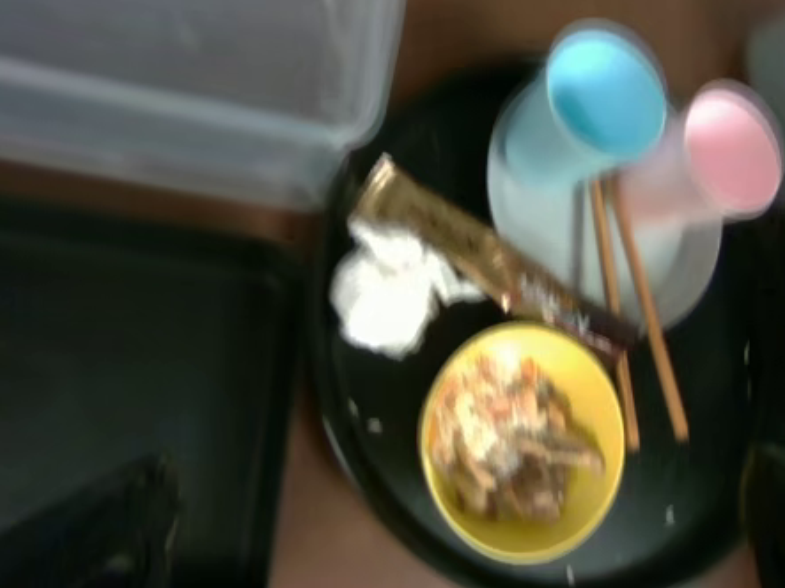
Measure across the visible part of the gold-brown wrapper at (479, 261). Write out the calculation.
Physical size ≈ 19.0 cm
Endpoints: (365, 183), (615, 356)
Size in pixels = √((615 − 365)² + (356 − 183)²) = 304 px
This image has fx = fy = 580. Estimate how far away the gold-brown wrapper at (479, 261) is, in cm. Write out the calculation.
Depth = focal length × physical size ÷ size in pixels = 580 × 19.0 ÷ 304 = 36.2 cm
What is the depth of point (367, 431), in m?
0.33
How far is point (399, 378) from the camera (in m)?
0.34
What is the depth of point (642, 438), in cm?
39.1
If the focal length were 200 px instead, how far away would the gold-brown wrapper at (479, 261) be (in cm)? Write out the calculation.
Depth = focal length × physical size ÷ size in pixels = 200 × 19.0 ÷ 304 = 12.5 cm
